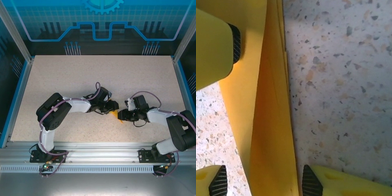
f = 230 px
- the folded paper near (261, 96) vertical alignment error from the gripper's centerline, hand camera: up: 2.5cm
- the folded paper near (261, 96) offset from fingertips along pointing direction: 2.3cm
- the folded paper near (261, 96) lateral displacement from the fingertips: left: 0.2cm
